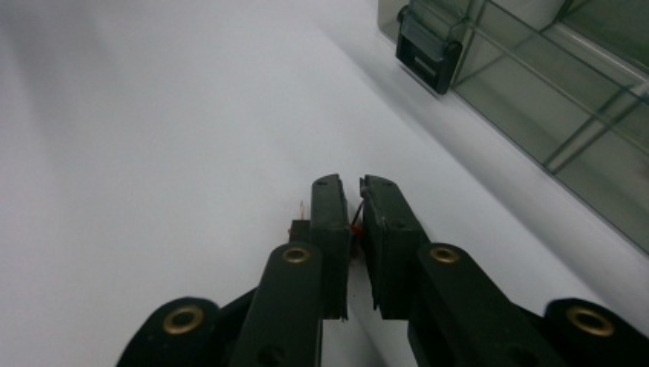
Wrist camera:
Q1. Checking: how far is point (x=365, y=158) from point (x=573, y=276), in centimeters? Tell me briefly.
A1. The distance separating point (x=365, y=158) and point (x=573, y=276) is roughly 7.5 centimeters.

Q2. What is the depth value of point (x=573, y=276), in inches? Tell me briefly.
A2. From the viewpoint of this photo, point (x=573, y=276) is 3.9 inches away.

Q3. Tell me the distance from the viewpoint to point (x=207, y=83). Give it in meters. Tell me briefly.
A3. From the lens, point (x=207, y=83) is about 0.148 meters away.

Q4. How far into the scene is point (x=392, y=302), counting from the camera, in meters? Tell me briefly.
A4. Measured from the camera, point (x=392, y=302) is 0.072 meters away.

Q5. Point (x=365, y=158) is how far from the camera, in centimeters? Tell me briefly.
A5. Point (x=365, y=158) sits 12.4 centimeters from the camera.

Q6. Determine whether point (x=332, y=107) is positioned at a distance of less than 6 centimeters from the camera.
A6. No.

